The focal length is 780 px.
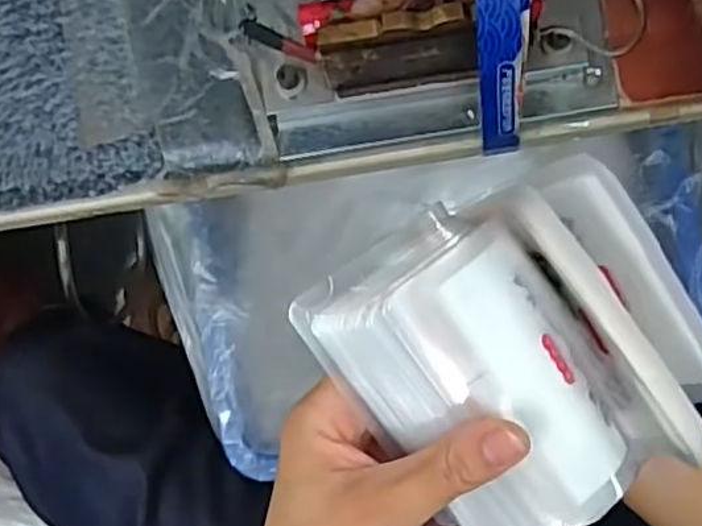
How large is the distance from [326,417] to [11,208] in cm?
25.2

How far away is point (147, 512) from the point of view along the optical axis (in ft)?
1.799

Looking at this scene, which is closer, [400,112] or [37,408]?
[400,112]

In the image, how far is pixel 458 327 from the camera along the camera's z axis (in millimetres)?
265

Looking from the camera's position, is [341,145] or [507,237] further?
[341,145]

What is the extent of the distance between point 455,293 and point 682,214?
1.126 feet

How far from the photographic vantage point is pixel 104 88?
443 millimetres

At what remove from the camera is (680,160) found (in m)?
0.551

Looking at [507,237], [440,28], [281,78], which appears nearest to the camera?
[507,237]

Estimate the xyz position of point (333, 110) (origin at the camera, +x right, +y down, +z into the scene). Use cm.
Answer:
(-0.7, -8.0, 42.9)

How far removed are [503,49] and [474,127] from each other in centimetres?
6.4

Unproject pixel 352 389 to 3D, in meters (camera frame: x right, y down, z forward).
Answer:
(0.002, 0.047, 0.284)

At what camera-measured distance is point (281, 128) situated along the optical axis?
0.432m

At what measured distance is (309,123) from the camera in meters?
0.431

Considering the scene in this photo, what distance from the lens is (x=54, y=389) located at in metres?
0.581

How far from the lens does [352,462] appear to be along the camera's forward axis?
278mm

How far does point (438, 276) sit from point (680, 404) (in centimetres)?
9.5

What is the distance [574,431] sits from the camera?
0.897ft

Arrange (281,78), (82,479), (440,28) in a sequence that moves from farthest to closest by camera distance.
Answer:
(82,479), (281,78), (440,28)

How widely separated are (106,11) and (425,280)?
0.281m

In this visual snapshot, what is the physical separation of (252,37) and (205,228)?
0.614 ft

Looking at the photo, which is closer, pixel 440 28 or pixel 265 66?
pixel 440 28

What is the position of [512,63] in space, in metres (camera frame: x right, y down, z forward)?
(0.079, -0.095, 0.381)
